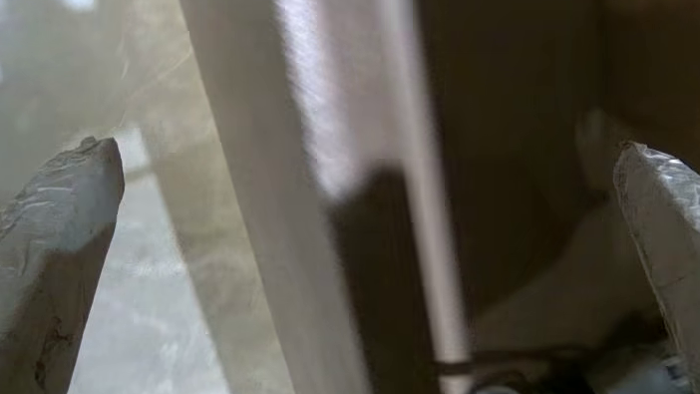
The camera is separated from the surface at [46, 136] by 496 millimeters.
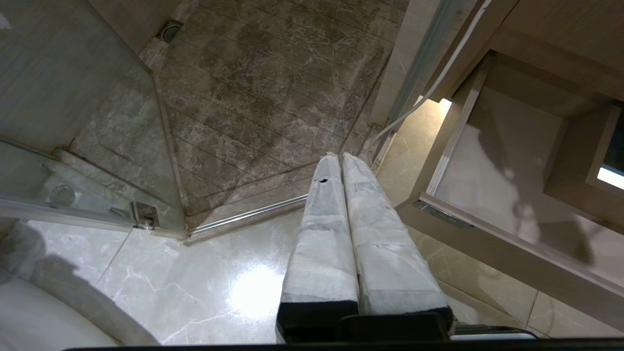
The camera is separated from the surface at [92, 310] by 904 millimeters.
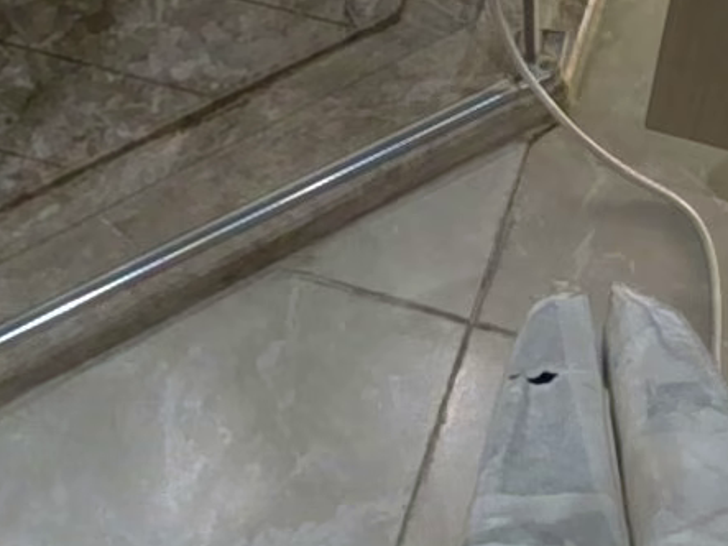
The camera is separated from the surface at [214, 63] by 784 millimeters.
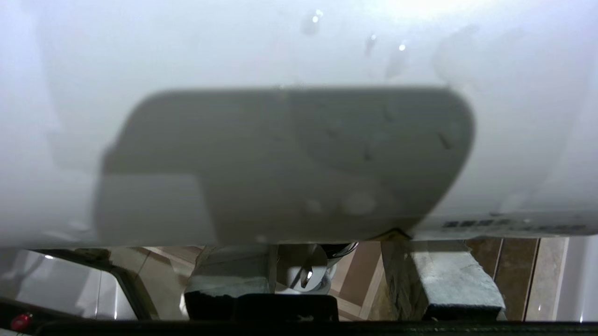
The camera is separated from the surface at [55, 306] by 551 millimeters.
